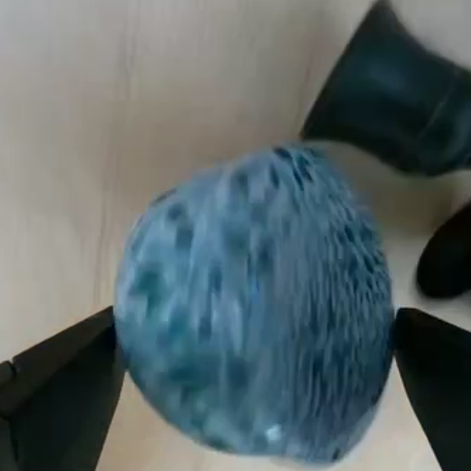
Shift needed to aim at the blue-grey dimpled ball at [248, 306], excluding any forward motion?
Left 0.5 centimetres, then up 1.9 centimetres
